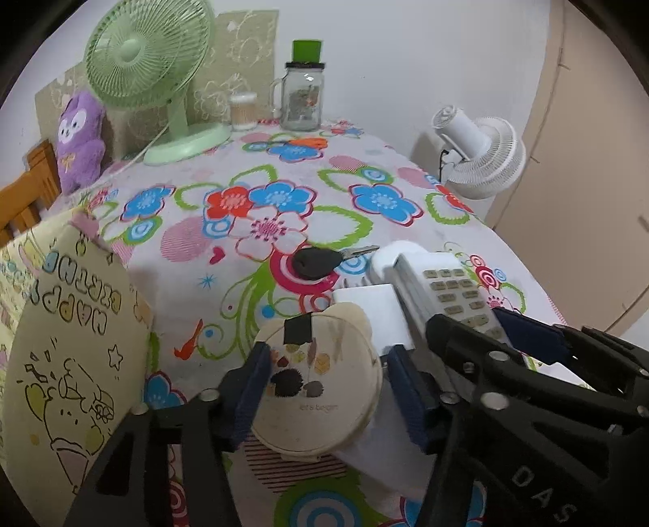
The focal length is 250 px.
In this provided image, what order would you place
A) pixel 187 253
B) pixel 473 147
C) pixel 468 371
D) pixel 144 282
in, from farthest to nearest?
pixel 473 147 → pixel 187 253 → pixel 144 282 → pixel 468 371

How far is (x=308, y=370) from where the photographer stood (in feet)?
0.348

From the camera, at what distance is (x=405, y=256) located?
0.138 metres

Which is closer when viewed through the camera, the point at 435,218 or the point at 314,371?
the point at 314,371

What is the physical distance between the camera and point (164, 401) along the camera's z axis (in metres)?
0.113

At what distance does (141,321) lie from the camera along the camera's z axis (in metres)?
0.124

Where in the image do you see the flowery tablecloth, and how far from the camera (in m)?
[264,194], 0.250 m

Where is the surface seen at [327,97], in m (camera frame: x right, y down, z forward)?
(0.000, -0.447, 0.481)

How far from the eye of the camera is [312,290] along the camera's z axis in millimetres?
175

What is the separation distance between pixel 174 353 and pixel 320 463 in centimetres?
11.0

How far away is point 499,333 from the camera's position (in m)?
0.111

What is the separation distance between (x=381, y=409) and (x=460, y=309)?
65 millimetres

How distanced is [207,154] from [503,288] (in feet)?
1.420

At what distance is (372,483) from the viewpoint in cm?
9.8

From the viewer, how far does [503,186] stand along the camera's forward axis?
493 mm

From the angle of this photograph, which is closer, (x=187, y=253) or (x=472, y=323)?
(x=472, y=323)

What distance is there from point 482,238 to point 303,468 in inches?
10.73

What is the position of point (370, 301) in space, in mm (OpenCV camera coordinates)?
(24, 10, 139)
